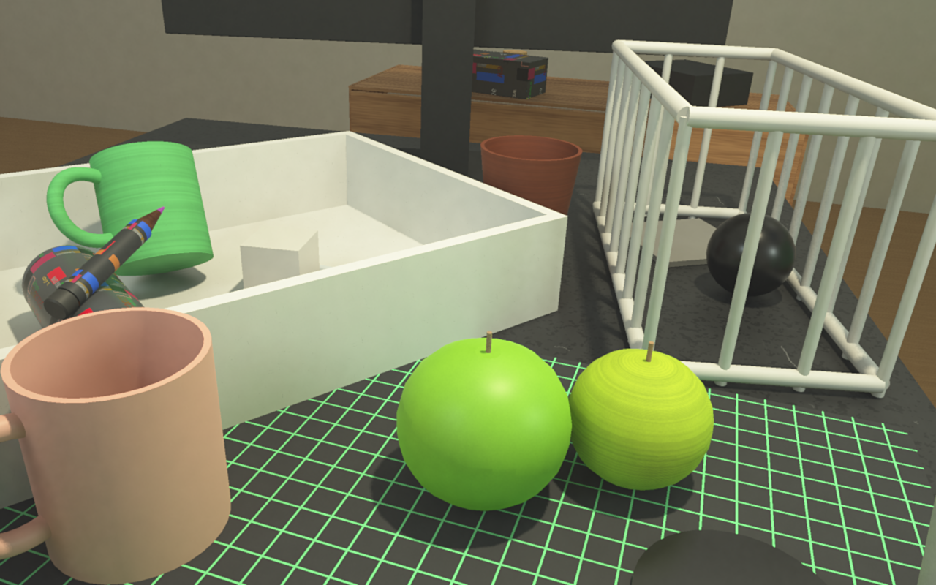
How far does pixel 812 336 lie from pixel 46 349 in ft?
1.357

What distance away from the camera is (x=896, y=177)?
0.454 m

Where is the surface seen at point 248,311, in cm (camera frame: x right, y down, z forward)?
(-11.5, 1.0, 38.7)

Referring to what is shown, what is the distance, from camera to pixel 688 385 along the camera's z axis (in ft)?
1.147

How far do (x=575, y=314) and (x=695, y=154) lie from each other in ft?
2.599

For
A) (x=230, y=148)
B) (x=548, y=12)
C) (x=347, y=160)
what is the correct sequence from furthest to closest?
(x=548, y=12) > (x=347, y=160) > (x=230, y=148)

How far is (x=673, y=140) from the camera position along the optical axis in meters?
1.238

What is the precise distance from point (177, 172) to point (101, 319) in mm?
228

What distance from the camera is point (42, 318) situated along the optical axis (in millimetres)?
435

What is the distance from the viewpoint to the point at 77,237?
0.498 m

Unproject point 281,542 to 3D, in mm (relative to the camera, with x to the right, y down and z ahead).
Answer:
(-84, 112, 329)

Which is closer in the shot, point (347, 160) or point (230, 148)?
point (230, 148)

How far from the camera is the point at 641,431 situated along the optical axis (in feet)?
1.105

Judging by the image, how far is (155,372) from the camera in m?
0.348

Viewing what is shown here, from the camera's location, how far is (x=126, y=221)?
1.678 ft

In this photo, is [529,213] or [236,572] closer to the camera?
[236,572]

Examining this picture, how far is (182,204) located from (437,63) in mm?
363
